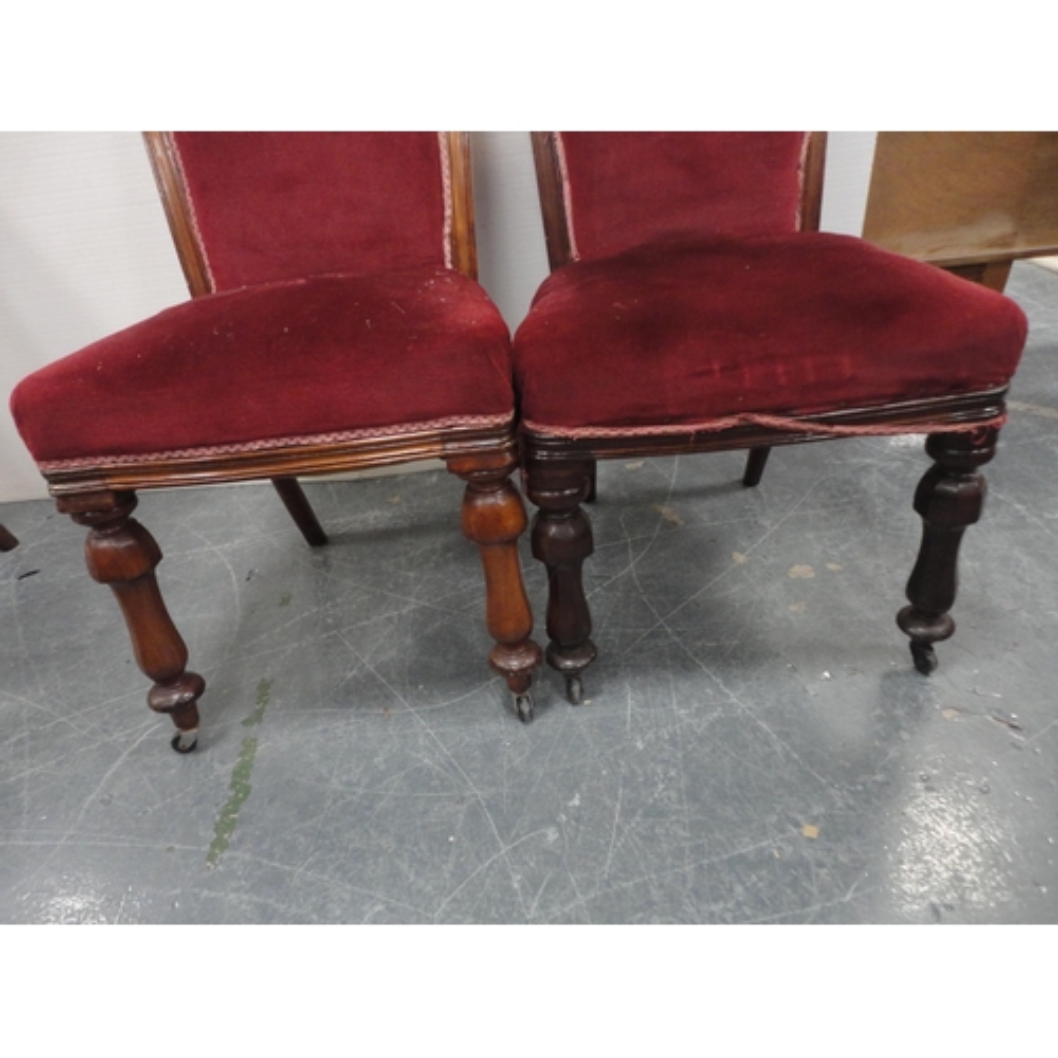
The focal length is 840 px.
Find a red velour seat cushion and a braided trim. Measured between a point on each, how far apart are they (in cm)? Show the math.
Red velour seat cushion: pixel (752, 335), depth ~ 75.4 cm
Braided trim: pixel (274, 443), depth ~ 78.5 cm
Difference across the image ~ 44.9 cm
Depth difference = 78.5 - 75.4 = 3.1 cm
Distance = sqrt(difference across the image**2 + depth difference**2) = sqrt(44.9**2 + 3.1**2) = 45.0 cm
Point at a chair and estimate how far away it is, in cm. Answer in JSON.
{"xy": [290, 367], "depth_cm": 75.7}
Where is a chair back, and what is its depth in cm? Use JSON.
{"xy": [312, 204], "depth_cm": 101.4}
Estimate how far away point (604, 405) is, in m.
0.768
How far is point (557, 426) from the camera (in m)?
0.787
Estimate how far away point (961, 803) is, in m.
0.862
